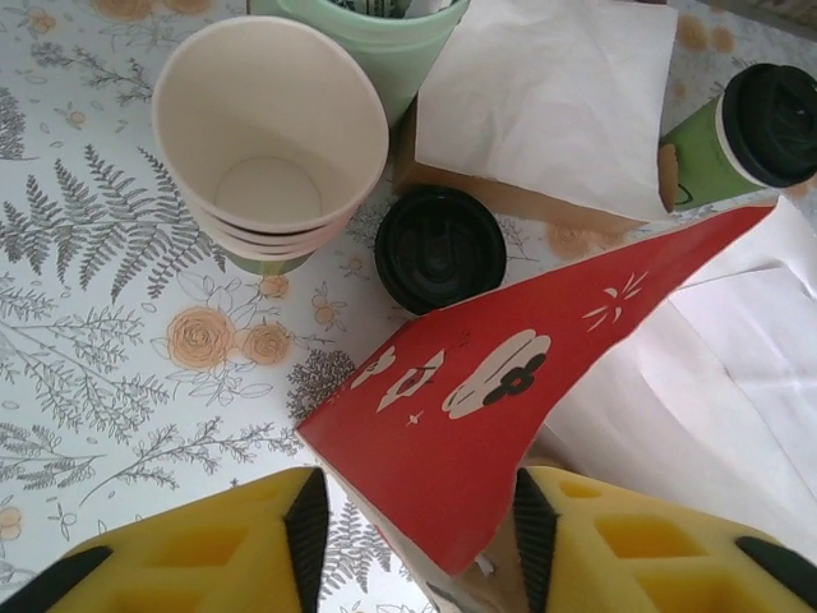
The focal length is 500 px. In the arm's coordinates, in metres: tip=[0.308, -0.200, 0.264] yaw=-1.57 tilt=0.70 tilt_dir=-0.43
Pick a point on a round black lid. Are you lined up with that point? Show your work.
Round black lid: at (441, 256)
Going straight down, the gripper lands at: (296, 422)
Error right in the picture ≈ 0.094 m
Error up in the picture ≈ 0.113 m
Picture right, in the arm's axes = (cos(yaw), sin(yaw)) = (cos(-1.57), sin(-1.57)) = (0.001, -1.000)
Picture up, in the arm's axes = (-sin(yaw), cos(yaw)) = (1.000, 0.001)
Move = error right * picture right + error up * picture up = 0.094 * (0.001, -1.000) + 0.113 * (1.000, 0.001) = (0.113, -0.094) m
Target = tip + move = (0.308, -0.200) + (0.113, -0.094) = (0.421, -0.294) m
Distance to move = sqrt(0.113^2 + (-0.094)^2) = 0.147 m
Lined up (within 0.02 m)? 0.147 >= 0.02, so no
